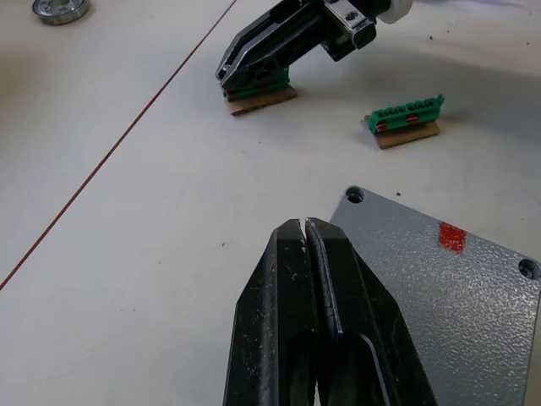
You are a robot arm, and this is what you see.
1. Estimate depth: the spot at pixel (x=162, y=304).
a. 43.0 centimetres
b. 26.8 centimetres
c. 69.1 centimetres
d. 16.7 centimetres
d
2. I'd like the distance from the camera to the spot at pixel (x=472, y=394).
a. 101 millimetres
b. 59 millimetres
a
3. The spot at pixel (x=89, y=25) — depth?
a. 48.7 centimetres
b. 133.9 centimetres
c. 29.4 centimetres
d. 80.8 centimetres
c
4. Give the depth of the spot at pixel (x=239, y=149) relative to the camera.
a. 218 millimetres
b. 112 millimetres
a
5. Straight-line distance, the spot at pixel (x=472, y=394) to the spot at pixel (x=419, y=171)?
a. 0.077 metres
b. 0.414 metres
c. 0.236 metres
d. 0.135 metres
d
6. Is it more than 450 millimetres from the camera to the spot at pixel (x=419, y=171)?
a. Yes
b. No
b
